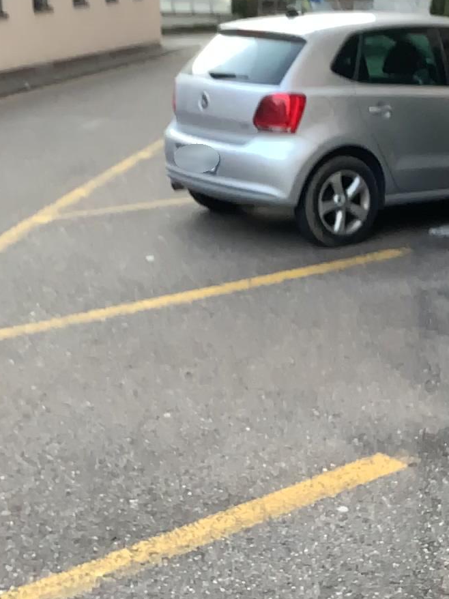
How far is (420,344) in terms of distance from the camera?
4.83m

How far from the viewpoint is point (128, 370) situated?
462 centimetres

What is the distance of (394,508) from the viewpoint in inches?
133

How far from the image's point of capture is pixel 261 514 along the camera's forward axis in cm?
336

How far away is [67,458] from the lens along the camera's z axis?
379 centimetres

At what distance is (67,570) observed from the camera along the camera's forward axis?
2981 millimetres
